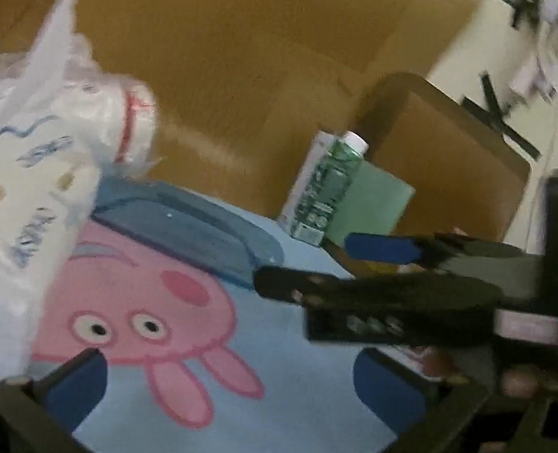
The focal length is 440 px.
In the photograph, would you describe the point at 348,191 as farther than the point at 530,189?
No

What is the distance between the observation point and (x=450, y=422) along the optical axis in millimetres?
75

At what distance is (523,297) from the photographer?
0.171 metres

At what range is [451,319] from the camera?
0.578ft

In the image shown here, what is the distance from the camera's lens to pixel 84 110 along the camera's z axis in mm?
305

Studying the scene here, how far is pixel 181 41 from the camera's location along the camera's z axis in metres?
0.423

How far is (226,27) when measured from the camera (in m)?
0.430

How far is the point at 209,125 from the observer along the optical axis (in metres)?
0.477

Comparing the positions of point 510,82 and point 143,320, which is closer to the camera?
point 143,320

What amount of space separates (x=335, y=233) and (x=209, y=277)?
24.1 centimetres

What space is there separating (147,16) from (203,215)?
0.235 metres

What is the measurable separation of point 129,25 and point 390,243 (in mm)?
327

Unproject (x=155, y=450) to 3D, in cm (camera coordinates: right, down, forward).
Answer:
(-4.6, 8.6, 14.9)

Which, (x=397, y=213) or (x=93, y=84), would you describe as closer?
(x=93, y=84)

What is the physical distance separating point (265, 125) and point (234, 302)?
0.908 feet

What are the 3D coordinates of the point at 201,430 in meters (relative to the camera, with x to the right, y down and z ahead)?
(-0.031, 0.086, 0.170)

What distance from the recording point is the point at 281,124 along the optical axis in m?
0.506
